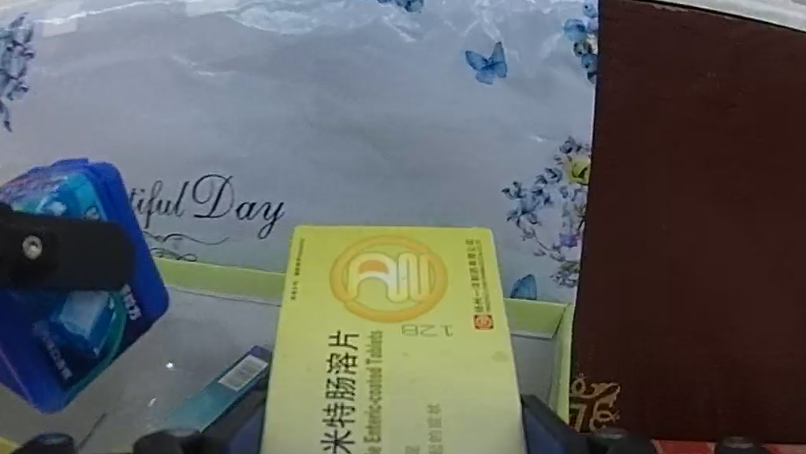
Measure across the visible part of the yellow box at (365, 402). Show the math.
Physical span ≈ 6.0 cm
Edges: (267, 403), (519, 402)
Span in the image = √((519 − 267)² + (403 − 402)²) = 252 px
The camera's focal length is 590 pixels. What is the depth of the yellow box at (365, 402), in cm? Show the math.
Distance from the camera = focal length × physical span / span in the image = 590 × 6.0 / 252 = 14.0 cm
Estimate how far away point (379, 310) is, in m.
0.154
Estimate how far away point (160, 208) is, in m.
0.327
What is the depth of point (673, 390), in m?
0.310
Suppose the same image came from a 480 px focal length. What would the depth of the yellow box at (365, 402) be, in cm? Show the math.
Distance from the camera = focal length × physical span / span in the image = 480 × 6.0 / 252 = 11.4 cm
